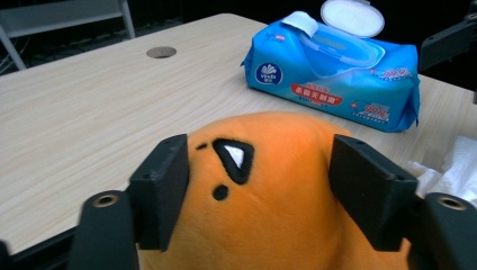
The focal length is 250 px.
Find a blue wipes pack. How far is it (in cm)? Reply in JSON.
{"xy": [339, 73], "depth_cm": 26.6}
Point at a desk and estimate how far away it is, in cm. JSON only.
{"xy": [84, 113], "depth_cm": 28.5}
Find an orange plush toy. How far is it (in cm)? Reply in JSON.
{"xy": [281, 186], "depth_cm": 8.4}
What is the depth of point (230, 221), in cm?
7.8
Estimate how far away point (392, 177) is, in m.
0.07
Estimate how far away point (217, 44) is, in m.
0.44
